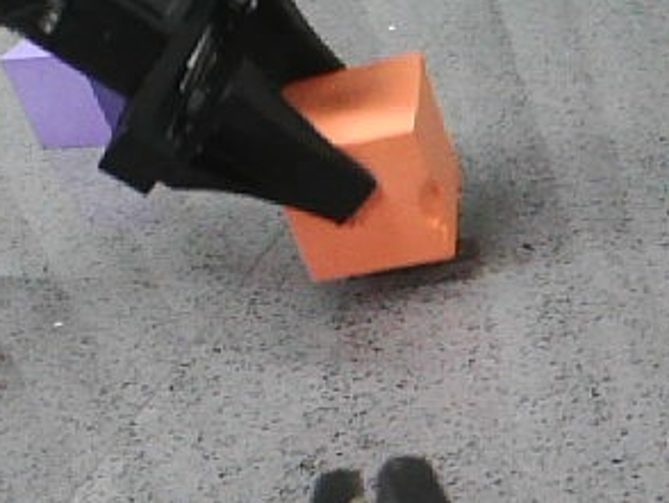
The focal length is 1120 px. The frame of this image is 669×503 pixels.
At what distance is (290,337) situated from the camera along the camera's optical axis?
0.44 metres

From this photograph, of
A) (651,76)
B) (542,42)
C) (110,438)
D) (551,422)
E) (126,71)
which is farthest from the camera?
(542,42)

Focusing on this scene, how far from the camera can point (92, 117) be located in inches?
25.28

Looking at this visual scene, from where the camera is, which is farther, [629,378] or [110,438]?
[110,438]

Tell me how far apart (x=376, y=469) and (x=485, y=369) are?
0.06m

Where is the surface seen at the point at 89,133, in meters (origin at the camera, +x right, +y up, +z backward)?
(-0.141, 0.068, -0.649)

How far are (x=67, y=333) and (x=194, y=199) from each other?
10.5 centimetres

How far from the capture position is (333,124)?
41.8cm

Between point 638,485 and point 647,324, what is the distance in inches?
2.96

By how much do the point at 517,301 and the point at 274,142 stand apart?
0.11 m

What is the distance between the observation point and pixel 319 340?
43.5 centimetres

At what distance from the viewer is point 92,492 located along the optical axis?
40.0 cm

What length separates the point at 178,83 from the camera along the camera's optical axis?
374mm

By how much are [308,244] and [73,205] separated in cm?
19.8

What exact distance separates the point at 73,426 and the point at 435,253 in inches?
6.08

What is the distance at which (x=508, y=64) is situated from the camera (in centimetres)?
59.0

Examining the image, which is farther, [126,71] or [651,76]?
[651,76]

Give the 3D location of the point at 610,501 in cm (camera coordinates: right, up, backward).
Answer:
(8.2, -7.4, -33.0)

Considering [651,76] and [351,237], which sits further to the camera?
[651,76]

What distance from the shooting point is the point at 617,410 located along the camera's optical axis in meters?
0.36

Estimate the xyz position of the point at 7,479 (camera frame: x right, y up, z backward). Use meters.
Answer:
(-0.121, -0.084, -0.420)

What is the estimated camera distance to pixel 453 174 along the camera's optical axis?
458 mm

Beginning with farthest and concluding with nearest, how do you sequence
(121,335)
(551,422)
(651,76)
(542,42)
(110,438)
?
(542,42)
(651,76)
(121,335)
(110,438)
(551,422)
